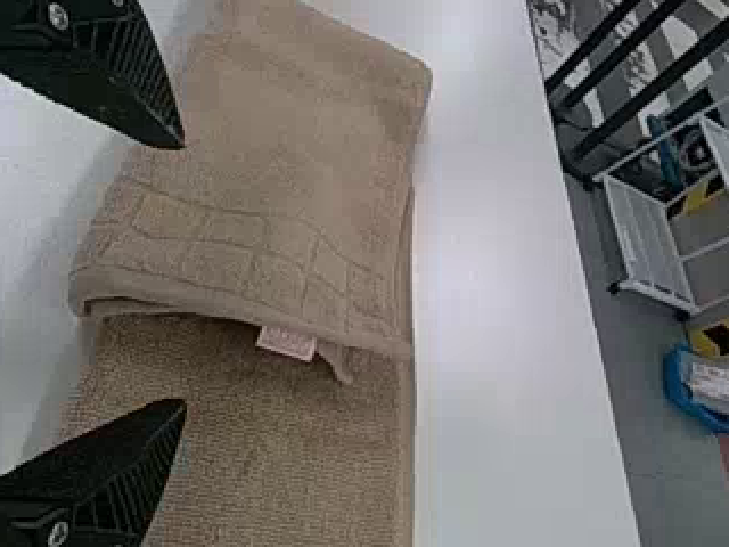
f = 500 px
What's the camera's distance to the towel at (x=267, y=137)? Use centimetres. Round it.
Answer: approximately 31 centimeters
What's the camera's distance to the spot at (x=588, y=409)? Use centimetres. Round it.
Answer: approximately 35 centimeters
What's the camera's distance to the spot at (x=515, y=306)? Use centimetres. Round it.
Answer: approximately 37 centimeters
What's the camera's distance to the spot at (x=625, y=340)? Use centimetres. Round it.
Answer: approximately 173 centimeters
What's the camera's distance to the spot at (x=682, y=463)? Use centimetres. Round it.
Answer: approximately 157 centimeters
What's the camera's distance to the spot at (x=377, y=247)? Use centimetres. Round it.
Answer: approximately 31 centimeters
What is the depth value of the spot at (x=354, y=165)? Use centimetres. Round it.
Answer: approximately 33 centimeters
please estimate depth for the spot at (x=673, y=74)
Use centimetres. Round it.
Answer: approximately 180 centimeters
